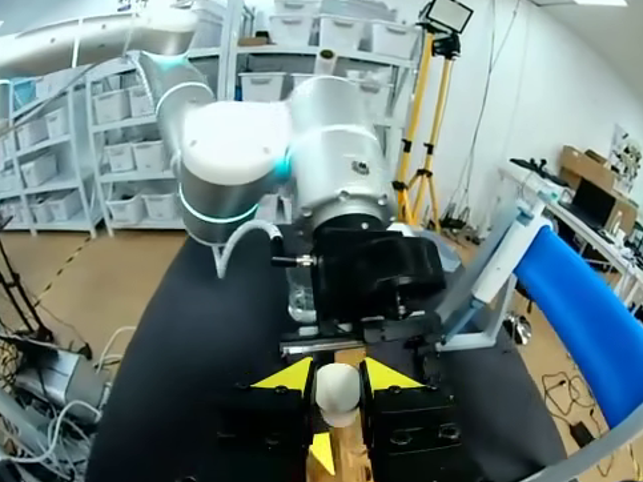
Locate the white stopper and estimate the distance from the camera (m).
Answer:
[336,396], 0.104 m

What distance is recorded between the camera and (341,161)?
0.23 meters

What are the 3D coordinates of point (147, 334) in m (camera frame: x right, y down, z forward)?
(-0.299, 0.152, 0.391)

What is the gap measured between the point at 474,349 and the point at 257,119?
479 millimetres

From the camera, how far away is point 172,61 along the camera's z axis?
1.260 ft

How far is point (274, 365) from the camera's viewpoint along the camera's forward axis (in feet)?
1.25

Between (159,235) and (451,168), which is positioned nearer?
(159,235)

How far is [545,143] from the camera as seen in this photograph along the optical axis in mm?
2175

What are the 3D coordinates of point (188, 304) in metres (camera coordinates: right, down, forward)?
(-0.246, 0.112, 0.467)

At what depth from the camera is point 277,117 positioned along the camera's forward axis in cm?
26.1

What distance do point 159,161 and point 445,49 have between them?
212.3 cm

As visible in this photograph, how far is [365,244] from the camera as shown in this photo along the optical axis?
0.16 m

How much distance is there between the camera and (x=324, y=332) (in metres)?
0.20

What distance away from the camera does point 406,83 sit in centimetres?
181.6

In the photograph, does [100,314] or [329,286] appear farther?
[100,314]

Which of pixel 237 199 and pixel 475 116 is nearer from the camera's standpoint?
pixel 237 199

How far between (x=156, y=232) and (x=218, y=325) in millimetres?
2092

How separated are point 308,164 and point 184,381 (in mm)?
339
